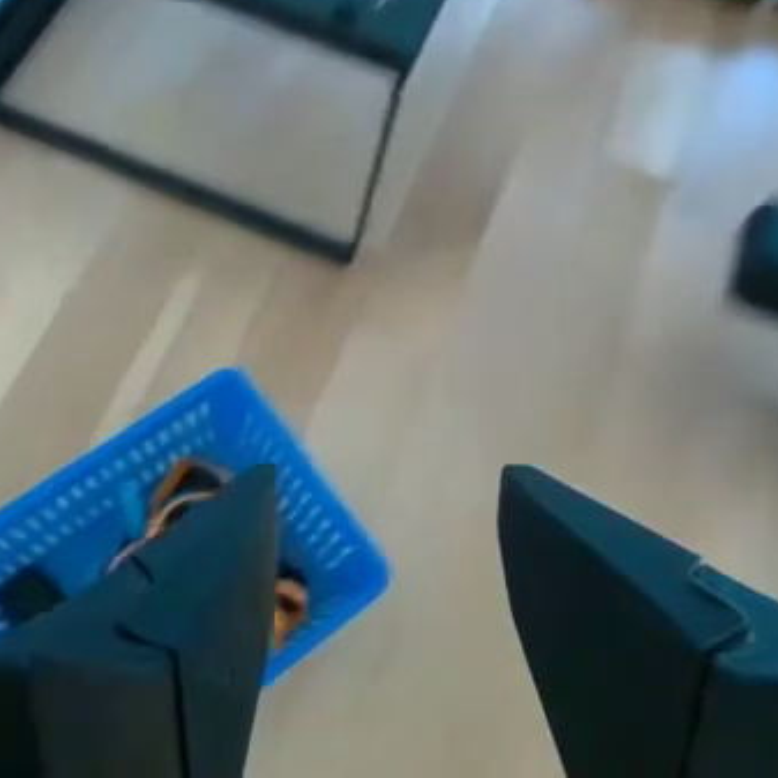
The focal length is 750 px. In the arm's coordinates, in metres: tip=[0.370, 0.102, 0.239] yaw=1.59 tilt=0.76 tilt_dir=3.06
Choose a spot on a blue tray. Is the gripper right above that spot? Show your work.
Blue tray: pixel (72, 534)
Going straight down, the gripper lands at: (294, 621)
Offset right in the picture: about -0.098 m
Offset up in the picture: about 0.039 m
Picture right, in the arm's axes = (cos(yaw), sin(yaw)) = (cos(1.59), sin(1.59)) = (-0.019, 1.000)
Picture up, in the arm's axes = (-sin(yaw), cos(yaw)) = (-1.000, -0.019)
Move = offset right * picture right + offset up * picture up = -0.098 * (-0.019, 1.000) + 0.039 * (-1.000, -0.019) = (-0.037, -0.099) m
Goal = tip + move = (0.370, 0.102) + (-0.037, -0.099) = (0.333, 0.003) m
Length of the move = sqrt((-0.037)^2 + (-0.099)^2) = 0.106 m
Lined up (within 0.02 m)? 0.106 >= 0.02, so no
